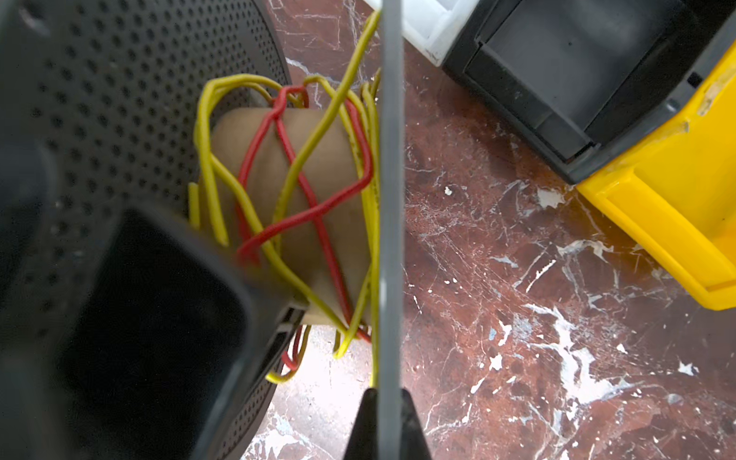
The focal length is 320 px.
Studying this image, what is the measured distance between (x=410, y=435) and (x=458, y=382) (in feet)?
0.62

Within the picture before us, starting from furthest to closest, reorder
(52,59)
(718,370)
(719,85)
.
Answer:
(718,370) → (719,85) → (52,59)

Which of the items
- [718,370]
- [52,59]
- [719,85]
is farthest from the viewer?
[718,370]

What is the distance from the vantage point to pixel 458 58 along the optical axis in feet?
0.67

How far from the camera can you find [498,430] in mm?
238

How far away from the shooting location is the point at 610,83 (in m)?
0.23

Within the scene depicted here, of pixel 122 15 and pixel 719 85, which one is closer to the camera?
pixel 122 15

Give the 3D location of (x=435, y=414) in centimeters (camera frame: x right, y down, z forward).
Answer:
(5.2, 13.1, 24.1)

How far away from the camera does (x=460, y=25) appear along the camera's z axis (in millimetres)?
193

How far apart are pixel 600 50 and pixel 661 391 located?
0.814ft

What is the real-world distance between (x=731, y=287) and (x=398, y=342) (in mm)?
256

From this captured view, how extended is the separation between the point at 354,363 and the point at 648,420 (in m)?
0.23

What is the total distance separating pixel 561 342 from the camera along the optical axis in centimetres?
23.6

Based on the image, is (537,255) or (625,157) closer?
(625,157)

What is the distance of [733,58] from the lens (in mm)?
155

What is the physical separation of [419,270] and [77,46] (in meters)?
0.21

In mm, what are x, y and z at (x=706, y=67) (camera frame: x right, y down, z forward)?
(179, -80, 156)

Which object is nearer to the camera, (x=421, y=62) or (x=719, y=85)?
(x=719, y=85)

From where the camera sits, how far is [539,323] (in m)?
0.24

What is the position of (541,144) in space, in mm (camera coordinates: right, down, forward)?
(117, -53, 206)

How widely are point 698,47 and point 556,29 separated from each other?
0.301 ft

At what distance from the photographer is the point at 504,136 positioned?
240mm

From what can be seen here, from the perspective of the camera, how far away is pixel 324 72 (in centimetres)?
25.0
